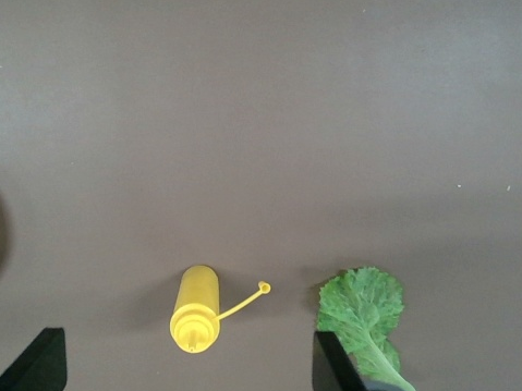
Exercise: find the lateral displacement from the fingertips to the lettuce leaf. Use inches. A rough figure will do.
8 to the right
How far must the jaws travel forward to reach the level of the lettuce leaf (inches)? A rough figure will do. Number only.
14
